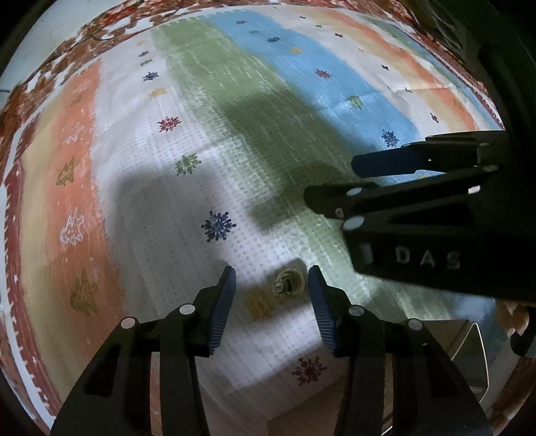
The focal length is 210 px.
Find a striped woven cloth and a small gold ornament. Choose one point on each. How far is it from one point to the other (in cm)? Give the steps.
Striped woven cloth: pixel (188, 208), depth ≈ 13.9 cm
Small gold ornament: pixel (287, 284), depth ≈ 12.9 cm
Difference across the image ≈ 8.6 cm
Depth difference = 13.9 − 12.9 = 1.0 cm
Total distance = √(difference across the image² + depth difference²) = √(8.6² + 1.0²) = 8.7 cm
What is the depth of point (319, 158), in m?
0.161
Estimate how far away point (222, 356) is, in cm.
10.9
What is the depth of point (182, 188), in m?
0.143
